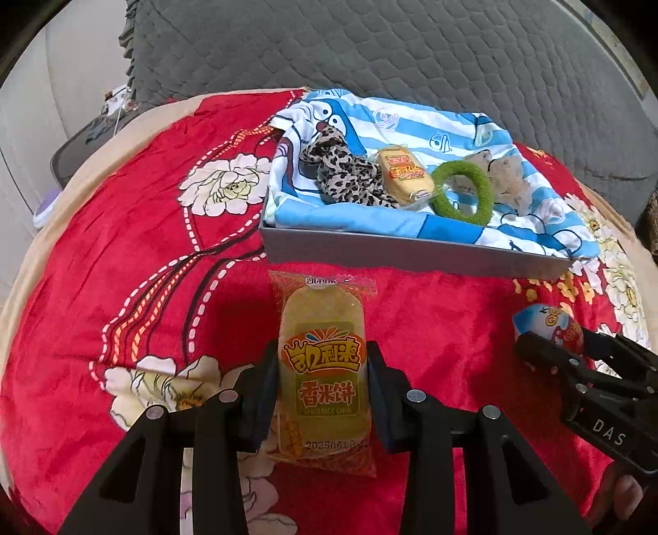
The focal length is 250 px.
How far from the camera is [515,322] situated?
0.469 feet

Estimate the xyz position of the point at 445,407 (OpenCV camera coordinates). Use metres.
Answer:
(0.039, 0.041, 0.070)

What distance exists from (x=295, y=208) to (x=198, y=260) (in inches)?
3.03

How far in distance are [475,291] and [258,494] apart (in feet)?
0.689

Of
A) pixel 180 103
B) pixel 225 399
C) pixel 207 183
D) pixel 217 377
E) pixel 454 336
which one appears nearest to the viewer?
pixel 225 399

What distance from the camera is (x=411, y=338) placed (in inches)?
6.14

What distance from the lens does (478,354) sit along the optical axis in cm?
15.2

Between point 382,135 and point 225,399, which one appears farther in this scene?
point 382,135

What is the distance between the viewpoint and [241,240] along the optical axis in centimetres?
18.5

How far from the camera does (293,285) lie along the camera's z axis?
0.398ft

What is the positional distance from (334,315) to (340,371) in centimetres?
2.5

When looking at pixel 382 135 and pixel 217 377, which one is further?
pixel 382 135

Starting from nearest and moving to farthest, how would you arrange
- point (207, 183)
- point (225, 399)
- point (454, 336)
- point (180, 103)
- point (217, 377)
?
point (225, 399) → point (217, 377) → point (454, 336) → point (207, 183) → point (180, 103)

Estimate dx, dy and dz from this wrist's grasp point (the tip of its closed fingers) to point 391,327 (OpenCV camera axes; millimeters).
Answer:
(43, -5, 29)

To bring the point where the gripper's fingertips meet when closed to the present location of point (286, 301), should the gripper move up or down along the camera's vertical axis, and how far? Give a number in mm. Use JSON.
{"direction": "up", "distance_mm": 26}

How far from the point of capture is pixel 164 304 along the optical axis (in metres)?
0.144

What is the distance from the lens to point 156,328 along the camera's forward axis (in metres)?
0.136

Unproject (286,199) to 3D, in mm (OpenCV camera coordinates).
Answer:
(-25, -51, 149)

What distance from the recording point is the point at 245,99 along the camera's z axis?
346mm

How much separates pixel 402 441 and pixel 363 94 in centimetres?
59.5

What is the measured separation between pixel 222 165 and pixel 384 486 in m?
0.291

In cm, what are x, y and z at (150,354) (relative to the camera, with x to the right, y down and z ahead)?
(-11.0, 4.5, 12.7)

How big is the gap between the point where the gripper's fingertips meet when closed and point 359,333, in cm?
3.0

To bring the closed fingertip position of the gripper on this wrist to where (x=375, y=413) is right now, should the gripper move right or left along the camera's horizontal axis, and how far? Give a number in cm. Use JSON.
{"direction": "right", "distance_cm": 1.9}

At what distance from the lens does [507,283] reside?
18.7 cm

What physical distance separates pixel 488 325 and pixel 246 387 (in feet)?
0.567

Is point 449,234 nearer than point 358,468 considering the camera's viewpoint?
No
